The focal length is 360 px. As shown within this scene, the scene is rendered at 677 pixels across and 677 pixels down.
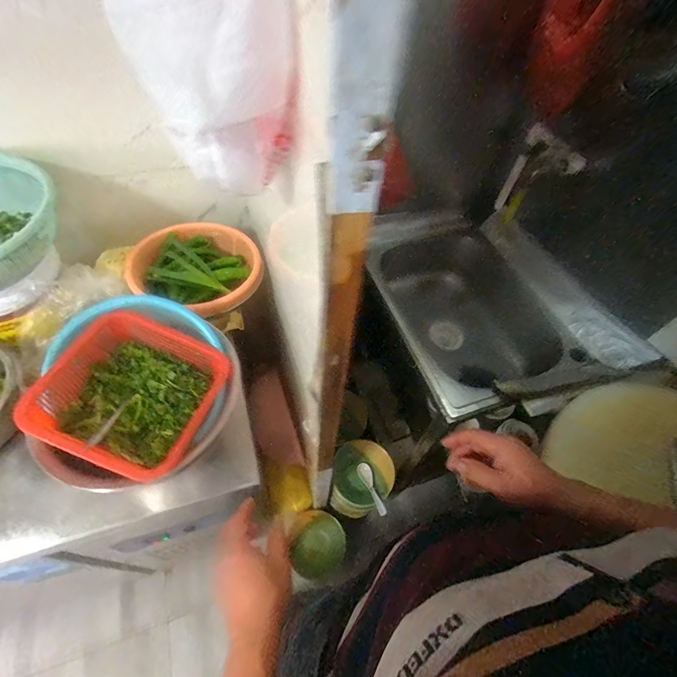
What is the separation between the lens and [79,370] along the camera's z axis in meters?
0.55

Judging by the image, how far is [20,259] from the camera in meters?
0.59

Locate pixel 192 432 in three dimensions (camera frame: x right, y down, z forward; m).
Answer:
(-0.214, 0.138, 0.528)

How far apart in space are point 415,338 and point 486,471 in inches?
31.64

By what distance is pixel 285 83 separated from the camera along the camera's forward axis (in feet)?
0.84

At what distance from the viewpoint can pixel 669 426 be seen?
2.223 ft

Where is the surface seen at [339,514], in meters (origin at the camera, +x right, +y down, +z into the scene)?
(0.002, 0.607, 1.242)

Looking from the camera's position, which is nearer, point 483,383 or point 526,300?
point 526,300

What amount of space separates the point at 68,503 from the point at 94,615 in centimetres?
94.4

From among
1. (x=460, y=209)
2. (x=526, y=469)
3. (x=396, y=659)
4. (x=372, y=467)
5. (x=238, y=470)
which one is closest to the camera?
(x=396, y=659)

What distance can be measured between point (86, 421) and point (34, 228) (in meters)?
0.35

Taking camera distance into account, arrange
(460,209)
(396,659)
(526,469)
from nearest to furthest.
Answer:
(396,659)
(526,469)
(460,209)

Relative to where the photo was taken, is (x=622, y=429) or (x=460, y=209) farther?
(x=460, y=209)

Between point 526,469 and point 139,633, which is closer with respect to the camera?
point 526,469

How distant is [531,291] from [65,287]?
3.761ft

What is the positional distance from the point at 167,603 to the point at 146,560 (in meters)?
0.39

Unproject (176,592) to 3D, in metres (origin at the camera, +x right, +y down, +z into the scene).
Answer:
(-0.540, 0.849, 1.202)

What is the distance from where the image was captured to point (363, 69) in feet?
0.69

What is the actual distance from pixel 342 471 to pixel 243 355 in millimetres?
469

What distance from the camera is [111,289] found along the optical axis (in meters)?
0.68

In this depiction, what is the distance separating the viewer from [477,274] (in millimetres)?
1127

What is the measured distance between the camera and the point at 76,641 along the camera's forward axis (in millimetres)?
1158

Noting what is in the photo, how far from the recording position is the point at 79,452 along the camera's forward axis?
0.47 m
